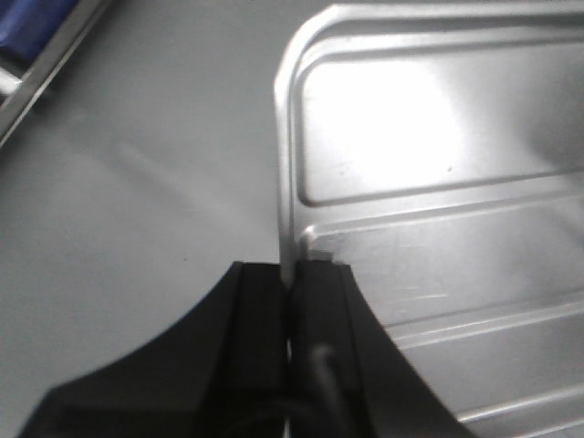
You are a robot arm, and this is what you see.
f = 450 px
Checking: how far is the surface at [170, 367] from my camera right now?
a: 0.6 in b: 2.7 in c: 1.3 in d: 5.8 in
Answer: b
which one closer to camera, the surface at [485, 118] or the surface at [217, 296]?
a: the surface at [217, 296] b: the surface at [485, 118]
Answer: a
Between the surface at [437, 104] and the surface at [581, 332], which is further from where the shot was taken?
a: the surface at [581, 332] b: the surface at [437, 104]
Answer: a
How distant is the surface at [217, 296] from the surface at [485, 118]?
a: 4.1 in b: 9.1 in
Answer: a
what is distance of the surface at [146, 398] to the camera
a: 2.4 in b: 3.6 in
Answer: a
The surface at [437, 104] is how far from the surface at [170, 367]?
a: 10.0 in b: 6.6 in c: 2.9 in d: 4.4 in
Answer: d
